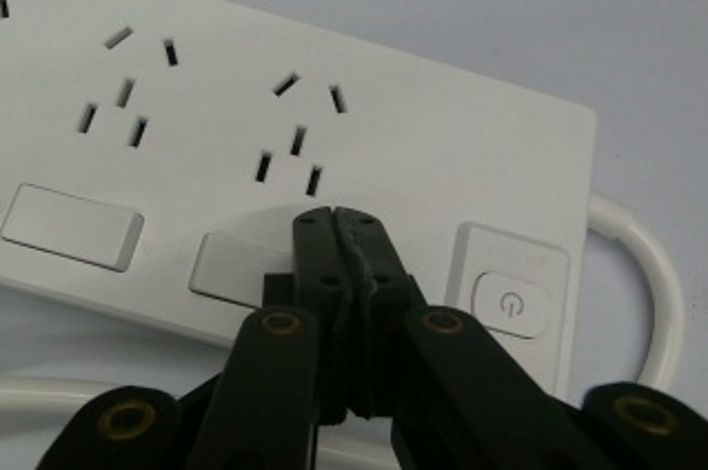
Which vertical edge of the frame is not the closest one to the power strip at pixel (92, 134), right or left?

right

Which side of the power button at pixel (509, 300), right or left in the camera view, faces away from the power strip at pixel (92, 134)?

right

Which direction of camera yaw, left or right, would take the power button at pixel (509, 300) farther from the middle of the image?

left

